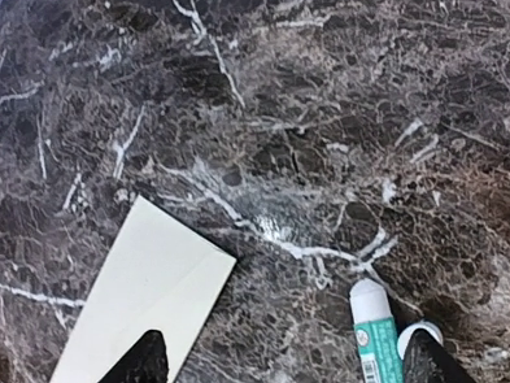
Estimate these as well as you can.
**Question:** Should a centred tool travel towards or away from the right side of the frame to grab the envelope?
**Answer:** away from

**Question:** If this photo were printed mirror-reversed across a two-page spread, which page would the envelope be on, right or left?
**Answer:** right

